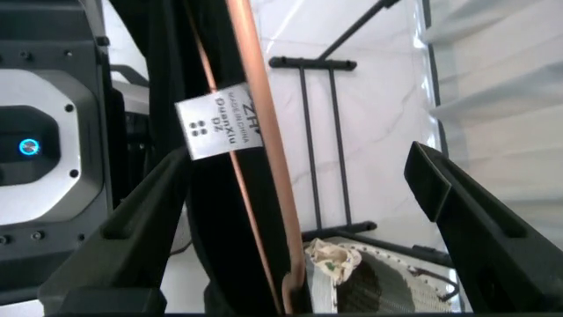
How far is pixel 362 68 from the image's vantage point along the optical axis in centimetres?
132.4

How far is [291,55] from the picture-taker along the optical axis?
47.26 inches

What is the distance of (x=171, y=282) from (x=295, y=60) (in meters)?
0.951

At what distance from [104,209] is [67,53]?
157mm

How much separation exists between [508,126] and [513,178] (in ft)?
0.717

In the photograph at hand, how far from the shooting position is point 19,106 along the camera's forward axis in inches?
9.80

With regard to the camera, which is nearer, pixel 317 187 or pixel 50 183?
pixel 50 183

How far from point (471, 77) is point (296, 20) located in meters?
0.849

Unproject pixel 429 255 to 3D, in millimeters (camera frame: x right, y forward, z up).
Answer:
(382, 718, -246)

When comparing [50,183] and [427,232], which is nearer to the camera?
[50,183]

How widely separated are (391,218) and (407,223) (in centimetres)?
9.9

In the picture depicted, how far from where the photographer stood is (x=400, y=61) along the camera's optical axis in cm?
140.9

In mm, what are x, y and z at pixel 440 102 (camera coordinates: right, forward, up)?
(812, 1427, 284)

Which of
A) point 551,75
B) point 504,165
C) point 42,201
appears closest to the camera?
point 42,201

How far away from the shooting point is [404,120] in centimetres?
138.2

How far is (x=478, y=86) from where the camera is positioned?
127.6 centimetres

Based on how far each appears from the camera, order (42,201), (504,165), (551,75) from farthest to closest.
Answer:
(504,165) > (551,75) > (42,201)

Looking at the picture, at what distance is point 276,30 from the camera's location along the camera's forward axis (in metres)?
1.186

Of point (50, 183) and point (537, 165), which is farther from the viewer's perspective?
point (537, 165)

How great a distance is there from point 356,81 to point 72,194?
1246 mm

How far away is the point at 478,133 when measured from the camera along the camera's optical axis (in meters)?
1.292

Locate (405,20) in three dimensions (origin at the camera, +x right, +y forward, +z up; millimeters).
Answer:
(649, 1446, 708)

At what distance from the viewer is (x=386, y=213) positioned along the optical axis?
1.294 metres
